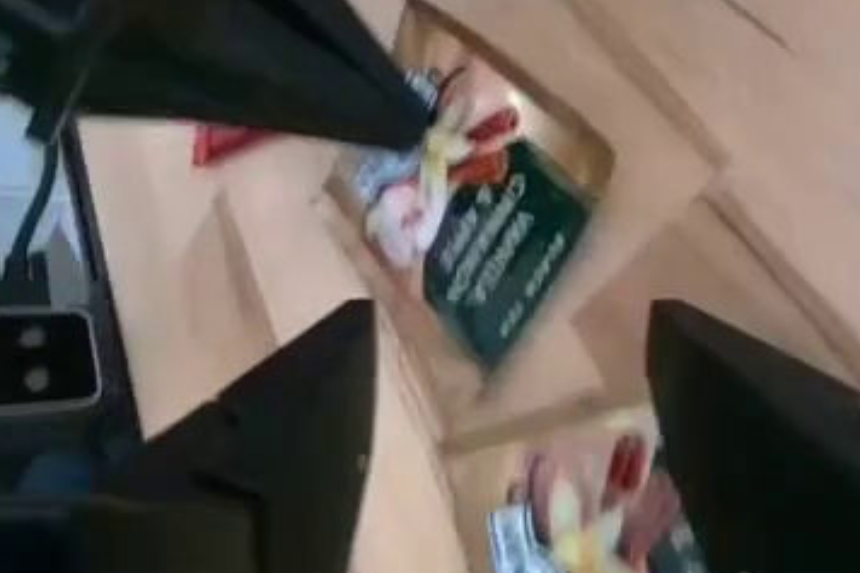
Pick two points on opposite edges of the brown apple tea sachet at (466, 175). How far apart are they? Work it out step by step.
Real size ≈ 6.5 cm
Edges: (397, 324), (517, 68)
Apparent size = √((517 − 397)² + (324 − 68)²) = 283 px
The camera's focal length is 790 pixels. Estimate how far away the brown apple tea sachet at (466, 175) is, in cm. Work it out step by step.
Distance from the camera = focal length × real size / apparent size = 790 × 6.5 / 283 = 18.1 cm
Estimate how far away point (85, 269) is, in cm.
33.6
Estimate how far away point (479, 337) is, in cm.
16.2
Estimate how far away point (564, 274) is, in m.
0.150
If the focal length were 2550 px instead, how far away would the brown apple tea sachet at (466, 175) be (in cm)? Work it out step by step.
Distance from the camera = focal length × real size / apparent size = 2550 × 6.5 / 283 = 58.6 cm
